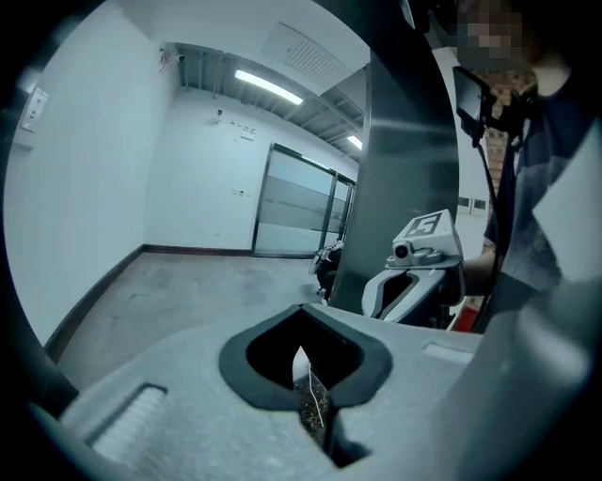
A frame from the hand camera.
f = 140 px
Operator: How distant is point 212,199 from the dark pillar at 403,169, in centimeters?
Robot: 287 cm
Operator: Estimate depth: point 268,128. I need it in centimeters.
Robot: 262 cm
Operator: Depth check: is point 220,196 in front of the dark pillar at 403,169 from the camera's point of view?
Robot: No
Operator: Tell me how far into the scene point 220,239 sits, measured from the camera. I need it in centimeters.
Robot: 263 cm
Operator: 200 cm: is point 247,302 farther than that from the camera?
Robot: No
